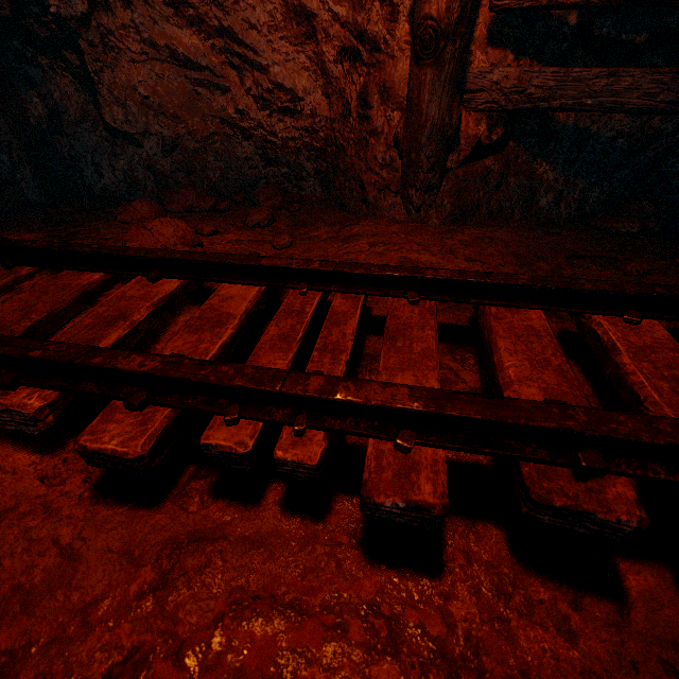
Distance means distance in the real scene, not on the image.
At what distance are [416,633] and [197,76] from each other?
4.07 metres

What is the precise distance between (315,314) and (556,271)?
5.89ft

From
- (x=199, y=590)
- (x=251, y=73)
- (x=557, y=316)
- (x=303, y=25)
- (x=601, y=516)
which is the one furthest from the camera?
(x=251, y=73)

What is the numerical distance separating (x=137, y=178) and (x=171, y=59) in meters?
1.09

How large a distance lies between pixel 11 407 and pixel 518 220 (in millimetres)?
3406

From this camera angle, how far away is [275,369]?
0.97 meters

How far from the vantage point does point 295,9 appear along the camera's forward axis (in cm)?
263

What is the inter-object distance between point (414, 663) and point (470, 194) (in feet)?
9.31

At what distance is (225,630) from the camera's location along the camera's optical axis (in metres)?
0.75

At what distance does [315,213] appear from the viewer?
311 cm

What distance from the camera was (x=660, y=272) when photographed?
2137 millimetres

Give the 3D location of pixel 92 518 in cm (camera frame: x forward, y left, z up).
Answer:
(96, 70, -50)

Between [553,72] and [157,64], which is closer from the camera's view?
[553,72]

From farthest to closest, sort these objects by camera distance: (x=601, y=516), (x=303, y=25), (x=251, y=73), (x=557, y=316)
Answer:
(x=251, y=73) > (x=303, y=25) > (x=557, y=316) > (x=601, y=516)

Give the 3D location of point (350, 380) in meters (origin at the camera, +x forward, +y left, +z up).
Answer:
(0.93, -0.03, -0.11)

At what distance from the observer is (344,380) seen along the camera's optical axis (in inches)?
36.5

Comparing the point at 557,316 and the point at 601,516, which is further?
the point at 557,316

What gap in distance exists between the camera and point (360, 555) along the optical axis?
0.90 meters

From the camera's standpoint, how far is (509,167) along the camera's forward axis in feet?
9.00

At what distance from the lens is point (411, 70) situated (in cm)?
220

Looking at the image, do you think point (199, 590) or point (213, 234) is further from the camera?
point (213, 234)

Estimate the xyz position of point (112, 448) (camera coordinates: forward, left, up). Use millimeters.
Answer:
(879, 586, -282)

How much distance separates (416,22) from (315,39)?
3.54 feet
